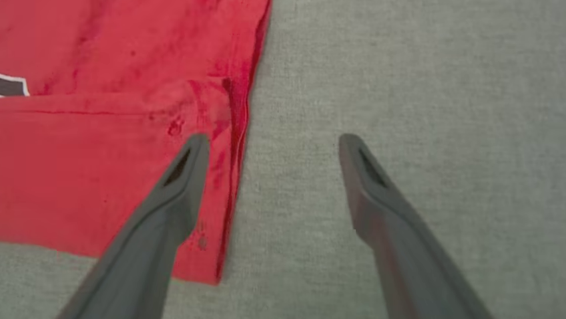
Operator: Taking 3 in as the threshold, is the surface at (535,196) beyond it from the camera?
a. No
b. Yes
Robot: b
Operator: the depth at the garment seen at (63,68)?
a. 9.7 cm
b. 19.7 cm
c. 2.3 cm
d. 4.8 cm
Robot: b
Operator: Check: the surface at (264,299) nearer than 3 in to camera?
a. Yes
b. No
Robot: b
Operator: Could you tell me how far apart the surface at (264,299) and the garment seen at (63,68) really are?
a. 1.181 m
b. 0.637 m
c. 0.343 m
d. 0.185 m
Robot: d
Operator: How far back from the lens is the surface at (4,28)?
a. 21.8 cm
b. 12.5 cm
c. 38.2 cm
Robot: a
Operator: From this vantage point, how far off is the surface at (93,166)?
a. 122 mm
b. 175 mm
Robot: b
